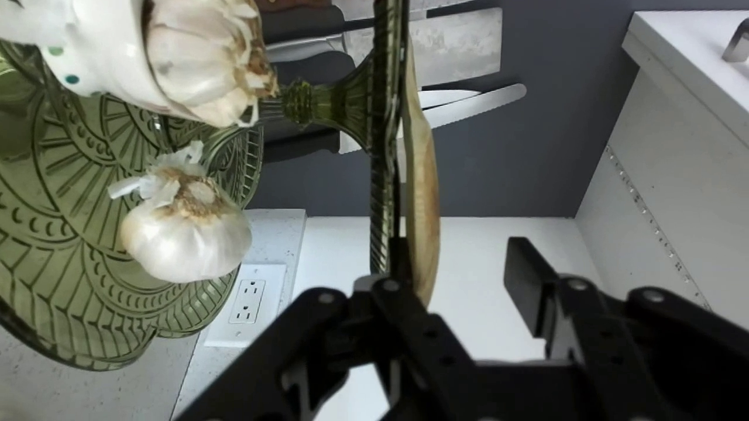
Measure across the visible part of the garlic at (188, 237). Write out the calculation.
Physical size ≈ 5.4 cm
Edges: (147, 169), (212, 277)
Size in pixels = √((212 − 147)² + (277 − 169)²) = 126 px
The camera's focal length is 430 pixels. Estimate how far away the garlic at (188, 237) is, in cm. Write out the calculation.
Distance from the camera = focal length × physical size / size in pixels = 430 × 5.4 / 126 = 18.4 cm
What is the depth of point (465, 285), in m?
0.604
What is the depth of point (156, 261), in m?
0.182
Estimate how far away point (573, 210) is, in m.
0.675
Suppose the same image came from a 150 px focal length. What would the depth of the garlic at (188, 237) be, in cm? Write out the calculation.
Distance from the camera = focal length × physical size / size in pixels = 150 × 5.4 / 126 = 6.4 cm
